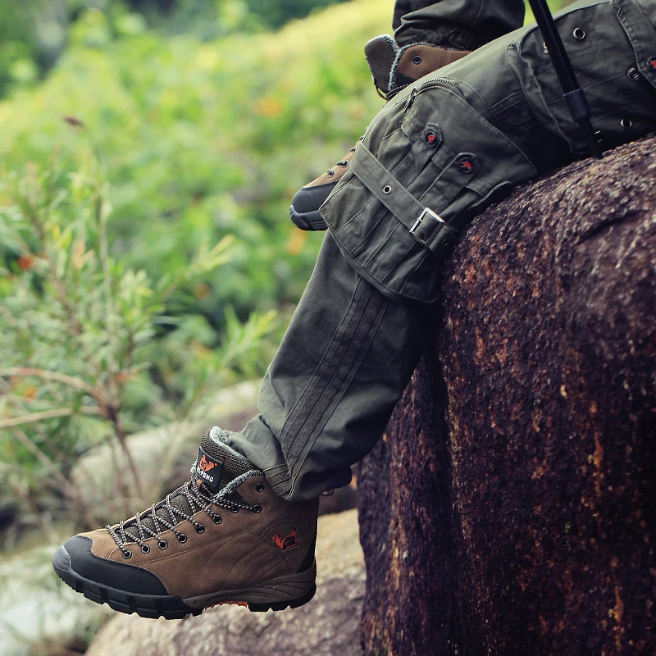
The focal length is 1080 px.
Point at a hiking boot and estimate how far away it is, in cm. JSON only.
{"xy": [200, 545], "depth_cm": 125.7}
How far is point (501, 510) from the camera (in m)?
1.16
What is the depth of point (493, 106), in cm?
115.2
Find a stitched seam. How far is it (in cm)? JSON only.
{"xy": [338, 372], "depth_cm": 120.4}
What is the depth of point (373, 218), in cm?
116.8
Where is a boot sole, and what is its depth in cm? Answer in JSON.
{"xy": [193, 603], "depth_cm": 125.8}
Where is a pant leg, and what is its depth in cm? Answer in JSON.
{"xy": [332, 380], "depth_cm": 120.6}
